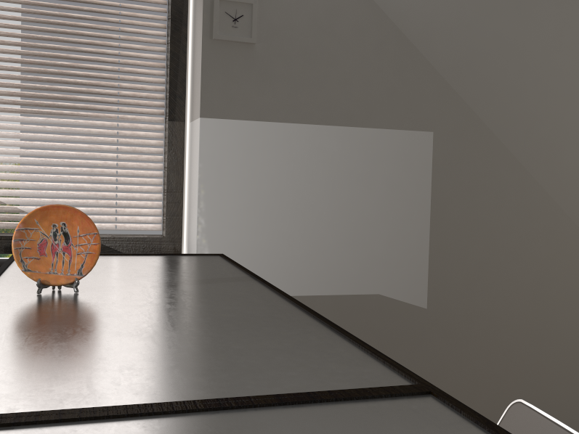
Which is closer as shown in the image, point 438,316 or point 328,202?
point 328,202

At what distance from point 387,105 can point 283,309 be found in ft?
5.96

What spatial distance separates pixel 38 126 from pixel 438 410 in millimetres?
2490

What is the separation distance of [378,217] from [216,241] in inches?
29.8

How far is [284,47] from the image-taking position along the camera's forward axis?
278 cm

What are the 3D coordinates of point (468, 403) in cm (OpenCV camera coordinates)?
(89, 93, 317)

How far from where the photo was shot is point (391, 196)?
2.97 meters

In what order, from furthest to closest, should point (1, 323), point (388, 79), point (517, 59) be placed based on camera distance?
point (517, 59) > point (388, 79) > point (1, 323)

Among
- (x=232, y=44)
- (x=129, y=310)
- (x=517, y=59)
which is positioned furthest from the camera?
(x=517, y=59)

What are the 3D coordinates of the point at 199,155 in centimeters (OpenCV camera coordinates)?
(-38, -26, 271)

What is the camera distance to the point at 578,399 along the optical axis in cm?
336

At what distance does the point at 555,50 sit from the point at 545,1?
24 cm

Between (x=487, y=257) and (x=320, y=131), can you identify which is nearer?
(x=320, y=131)

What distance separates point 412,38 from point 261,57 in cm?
72

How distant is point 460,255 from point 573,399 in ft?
3.49

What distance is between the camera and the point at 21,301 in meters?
1.32

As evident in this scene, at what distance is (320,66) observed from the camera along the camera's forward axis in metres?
2.83

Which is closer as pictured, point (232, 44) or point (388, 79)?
point (232, 44)

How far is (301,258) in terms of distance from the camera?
2864mm

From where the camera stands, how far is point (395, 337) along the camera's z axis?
3.02 meters

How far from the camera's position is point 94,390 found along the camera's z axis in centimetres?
79

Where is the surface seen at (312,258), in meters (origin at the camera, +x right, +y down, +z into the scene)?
(0.10, 0.19, 2.88)

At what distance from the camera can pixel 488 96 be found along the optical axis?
3.09 metres
